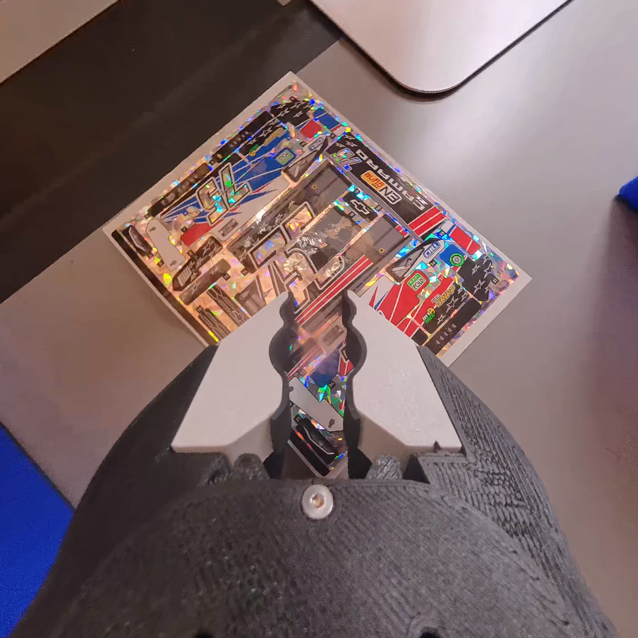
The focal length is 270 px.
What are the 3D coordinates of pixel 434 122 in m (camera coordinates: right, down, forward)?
(0.074, -0.126, 0.172)

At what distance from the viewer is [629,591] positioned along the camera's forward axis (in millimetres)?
128

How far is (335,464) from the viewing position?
14.2cm

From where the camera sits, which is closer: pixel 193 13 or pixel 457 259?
pixel 457 259

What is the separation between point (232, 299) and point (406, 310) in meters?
0.102

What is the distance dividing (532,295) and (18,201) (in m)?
0.321

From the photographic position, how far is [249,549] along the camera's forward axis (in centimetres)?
4.4

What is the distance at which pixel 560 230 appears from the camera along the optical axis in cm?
15.8

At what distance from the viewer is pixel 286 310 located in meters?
0.120

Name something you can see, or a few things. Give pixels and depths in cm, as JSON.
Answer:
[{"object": "holographic sticker sheet", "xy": [310, 221], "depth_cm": 16.4}]

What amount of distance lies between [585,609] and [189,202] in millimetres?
212

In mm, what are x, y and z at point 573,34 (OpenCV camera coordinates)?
(170, -190, 179)

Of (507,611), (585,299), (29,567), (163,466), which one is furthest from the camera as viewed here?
(585,299)

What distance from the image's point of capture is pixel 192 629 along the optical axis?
1.45 inches

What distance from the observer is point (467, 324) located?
0.497 ft

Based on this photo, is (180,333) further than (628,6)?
No

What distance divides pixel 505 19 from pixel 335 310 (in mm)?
227

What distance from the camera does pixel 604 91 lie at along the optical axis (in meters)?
0.171
